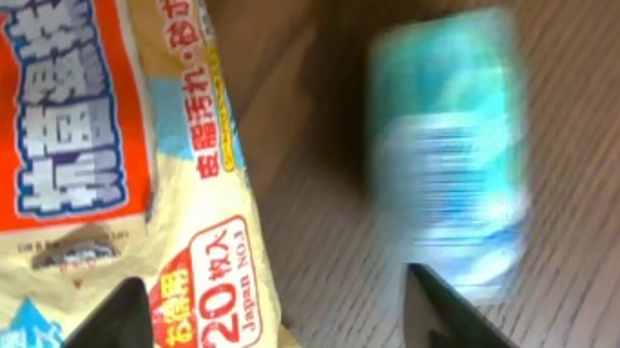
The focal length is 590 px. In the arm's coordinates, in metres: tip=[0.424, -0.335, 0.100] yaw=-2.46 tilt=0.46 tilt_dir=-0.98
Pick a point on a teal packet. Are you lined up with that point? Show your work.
Teal packet: pixel (446, 84)
Where the gripper would land: (252, 244)
Offset right in the picture ≈ 0.054 m
Offset up in the picture ≈ 0.044 m
Picture right, in the arm's axes = (cos(yaw), sin(yaw)) = (cos(-2.46), sin(-2.46)) = (-0.777, -0.630)
Picture up, in the arm's axes = (-sin(yaw), cos(yaw)) = (0.630, -0.777)
Move = offset right × picture right + offset up × picture up = 0.054 × (-0.777, -0.630) + 0.044 × (0.630, -0.777) = (-0.014, -0.068) m
Target = tip + move = (0.424, -0.335) + (-0.014, -0.068) = (0.410, -0.403) m
Length of the move = √((-0.014)² + (-0.068)²) = 0.069 m
Lined up (within 0.02 m)? 0.069 ≥ 0.02, so no
